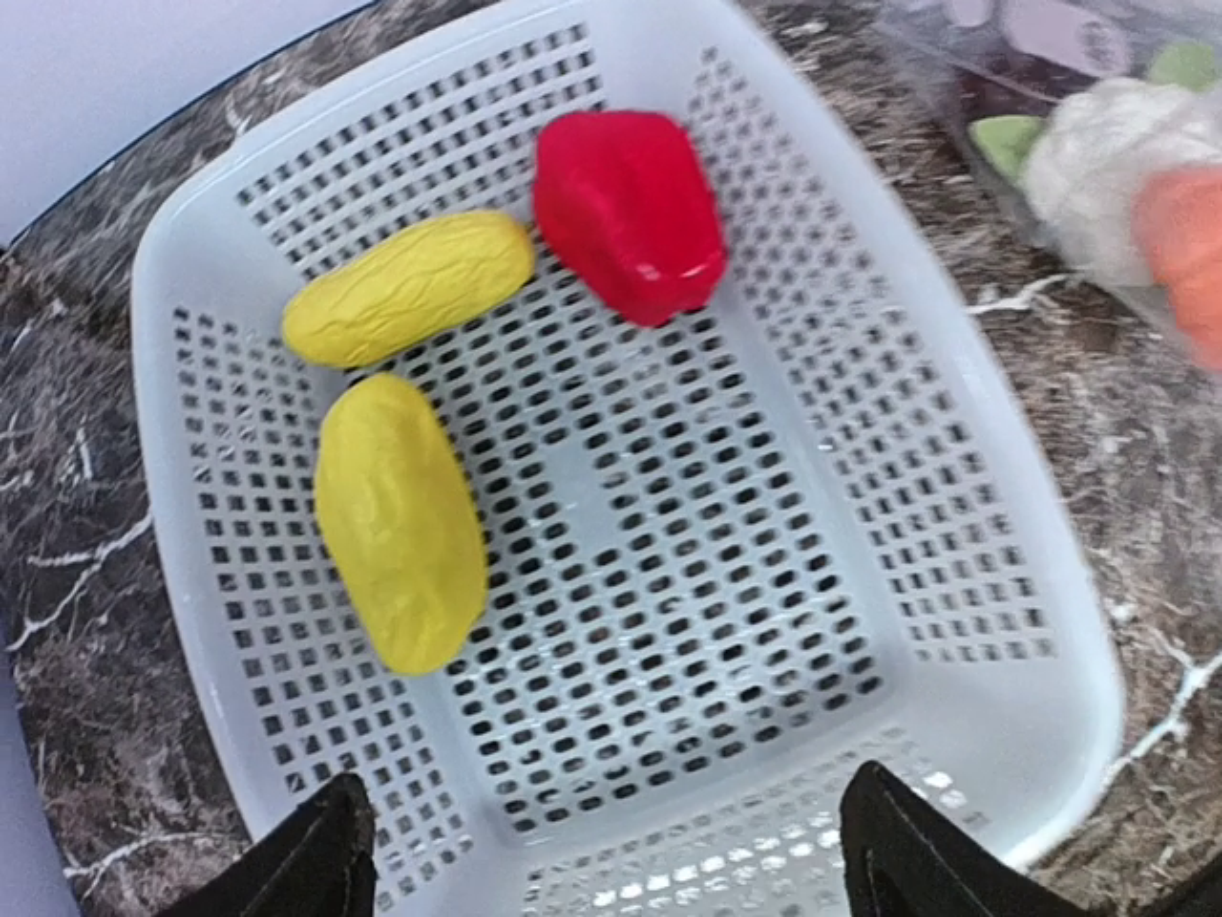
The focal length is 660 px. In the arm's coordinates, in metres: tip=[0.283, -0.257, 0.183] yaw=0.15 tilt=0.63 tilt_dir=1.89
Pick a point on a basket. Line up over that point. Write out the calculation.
Basket: pixel (787, 562)
Where the gripper would land: (658, 677)
Gap right in the image ≈ 0.054 m
Gap up in the image ≈ 0.045 m
Image right, in the arm's axes = (cos(yaw), sin(yaw)) = (cos(0.15), sin(0.15)) = (0.989, 0.149)
Image up, in the arm's axes = (-sin(yaw), cos(yaw)) = (-0.149, 0.989)
Move = gap right · image right + gap up · image up = 0.054 · (0.989, 0.149) + 0.045 · (-0.149, 0.989) = (0.047, 0.053) m
Goal = tip + move = (0.283, -0.257) + (0.047, 0.053) = (0.330, -0.204) m
Length of the move = √(0.047² + 0.053²) = 0.071 m
Lined up to begin with (within 0.02 m)? 0.071 ≥ 0.02, so no
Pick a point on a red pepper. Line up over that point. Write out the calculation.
Red pepper: pixel (625, 205)
Where the gripper would land: (658, 677)
Gap right in the image ≈ -0.004 m
Gap up in the image ≈ 0.176 m
Image right, in the arm's axes = (cos(yaw), sin(yaw)) = (cos(0.15), sin(0.15)) = (0.989, 0.149)
Image up, in the arm's axes = (-sin(yaw), cos(yaw)) = (-0.149, 0.989)
Move = gap right · image right + gap up · image up = -0.004 · (0.989, 0.149) + 0.176 · (-0.149, 0.989) = (-0.030, 0.173) m
Goal = tip + move = (0.283, -0.257) + (-0.030, 0.173) = (0.253, -0.084) m
Length of the move = √((-0.030)² + 0.173²) = 0.176 m
Lined up to begin with (within 0.02 m)? 0.176 ≥ 0.02, so no
